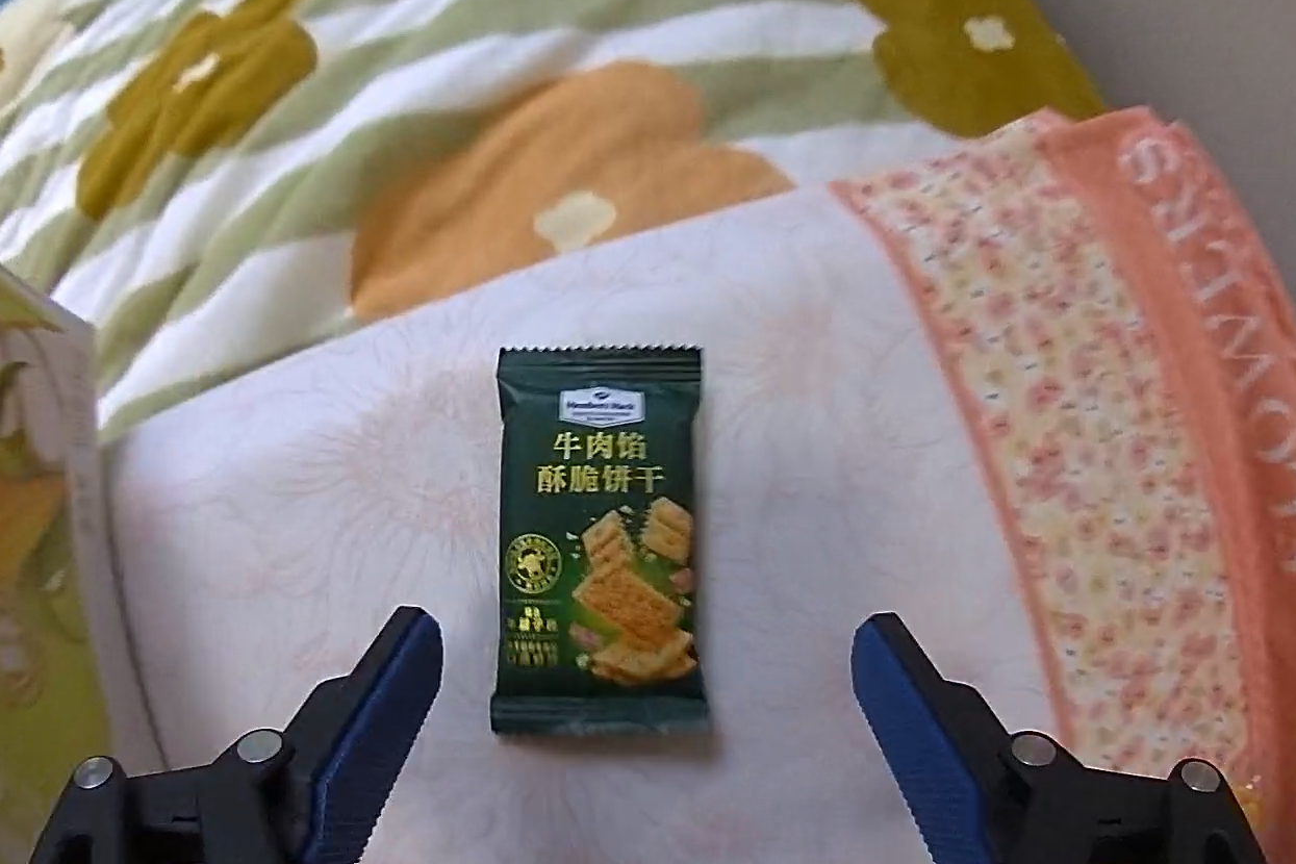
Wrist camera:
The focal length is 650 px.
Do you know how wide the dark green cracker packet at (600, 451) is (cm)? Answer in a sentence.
The width of the dark green cracker packet at (600, 451) is 4.6 cm.
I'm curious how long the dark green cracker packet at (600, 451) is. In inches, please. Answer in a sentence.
Tip to tip, the dark green cracker packet at (600, 451) measures about 3.7 in.
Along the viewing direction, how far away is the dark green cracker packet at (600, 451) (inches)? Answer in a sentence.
The camera is separated from the dark green cracker packet at (600, 451) by 6.1 in.
